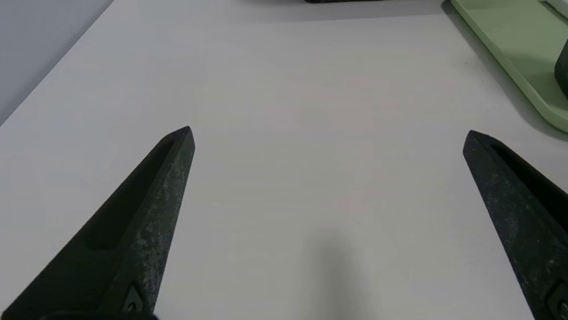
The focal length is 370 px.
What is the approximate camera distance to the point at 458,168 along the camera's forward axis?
0.768ft

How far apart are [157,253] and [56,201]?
193 millimetres

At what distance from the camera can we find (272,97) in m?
0.31

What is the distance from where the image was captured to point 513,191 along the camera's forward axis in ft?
0.30

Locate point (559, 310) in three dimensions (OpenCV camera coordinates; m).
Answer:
(0.060, 0.033, 0.077)

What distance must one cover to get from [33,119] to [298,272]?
269 millimetres

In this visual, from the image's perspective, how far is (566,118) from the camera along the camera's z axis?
0.24 metres

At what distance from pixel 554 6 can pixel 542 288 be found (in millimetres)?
425

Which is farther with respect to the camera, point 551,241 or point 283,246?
point 283,246

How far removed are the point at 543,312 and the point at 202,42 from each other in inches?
14.85

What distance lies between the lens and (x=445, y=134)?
25.8 cm

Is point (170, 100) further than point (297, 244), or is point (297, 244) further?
point (170, 100)

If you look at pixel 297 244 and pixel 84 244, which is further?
pixel 297 244

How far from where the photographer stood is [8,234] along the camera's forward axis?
0.23 meters

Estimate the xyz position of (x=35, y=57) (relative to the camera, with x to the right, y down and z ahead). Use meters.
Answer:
(-0.242, -0.100, 0.362)

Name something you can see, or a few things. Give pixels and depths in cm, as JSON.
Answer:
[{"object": "white table", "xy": [329, 113], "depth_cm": 28.6}]

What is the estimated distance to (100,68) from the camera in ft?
1.21

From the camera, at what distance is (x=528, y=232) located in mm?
87
